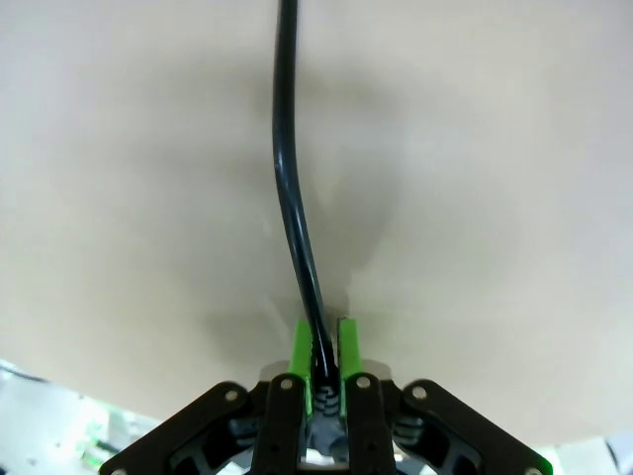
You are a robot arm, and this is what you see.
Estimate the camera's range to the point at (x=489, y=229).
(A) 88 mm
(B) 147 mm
B
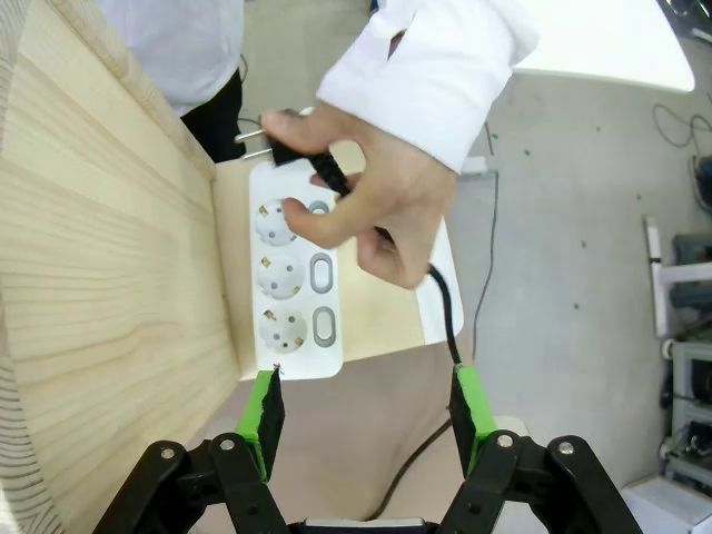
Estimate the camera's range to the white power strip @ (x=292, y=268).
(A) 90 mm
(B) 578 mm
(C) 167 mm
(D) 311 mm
D
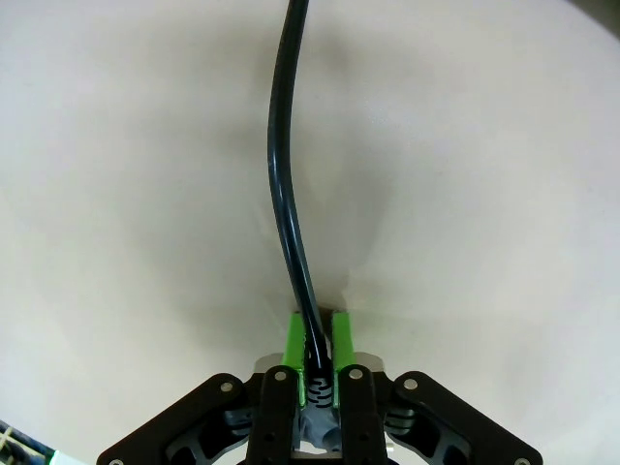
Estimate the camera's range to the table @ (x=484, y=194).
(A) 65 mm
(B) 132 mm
B
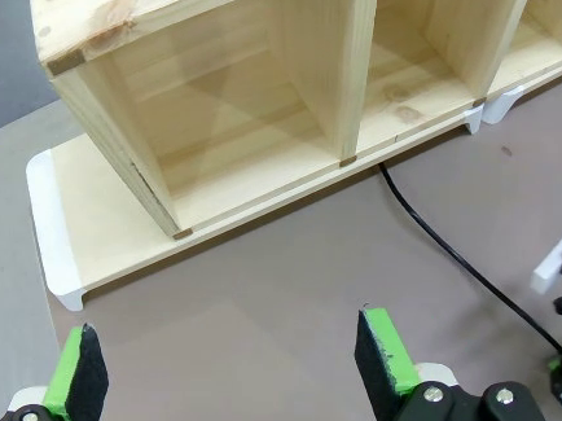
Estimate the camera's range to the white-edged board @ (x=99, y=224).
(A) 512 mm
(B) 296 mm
A
